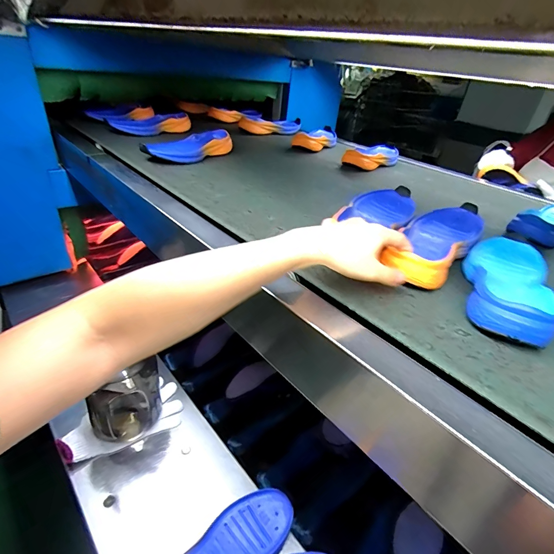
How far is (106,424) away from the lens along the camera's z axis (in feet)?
1.886

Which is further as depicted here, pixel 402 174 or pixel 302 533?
pixel 402 174

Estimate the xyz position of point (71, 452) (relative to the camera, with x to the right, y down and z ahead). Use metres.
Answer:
(-0.339, 0.290, 0.554)

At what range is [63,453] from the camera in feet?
1.841

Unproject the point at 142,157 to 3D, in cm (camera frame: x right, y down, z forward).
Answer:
(-27.5, -24.4, 68.2)

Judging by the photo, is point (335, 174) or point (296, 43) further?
point (296, 43)

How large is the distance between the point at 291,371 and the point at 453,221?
17.05 inches

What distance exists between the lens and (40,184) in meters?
0.853

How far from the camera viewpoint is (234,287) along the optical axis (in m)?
0.282

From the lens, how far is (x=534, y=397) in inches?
10.93

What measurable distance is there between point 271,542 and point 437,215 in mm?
556

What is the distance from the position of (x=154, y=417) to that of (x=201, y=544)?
0.231 metres

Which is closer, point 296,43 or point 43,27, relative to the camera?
point 43,27

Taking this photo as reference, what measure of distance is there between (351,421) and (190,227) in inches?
20.21

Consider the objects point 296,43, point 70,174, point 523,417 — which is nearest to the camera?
point 523,417

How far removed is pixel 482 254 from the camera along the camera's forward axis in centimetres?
45.3

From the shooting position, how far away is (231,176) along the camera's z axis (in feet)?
2.200

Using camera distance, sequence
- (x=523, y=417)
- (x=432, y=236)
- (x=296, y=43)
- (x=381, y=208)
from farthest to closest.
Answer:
(x=296, y=43) → (x=381, y=208) → (x=432, y=236) → (x=523, y=417)

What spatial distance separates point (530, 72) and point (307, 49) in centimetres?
65.4

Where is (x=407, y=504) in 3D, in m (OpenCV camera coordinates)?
(0.225, 0.392, 0.578)

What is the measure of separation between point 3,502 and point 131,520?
2.014 ft

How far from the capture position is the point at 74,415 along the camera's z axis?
2.042 feet

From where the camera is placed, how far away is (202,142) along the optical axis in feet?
2.483
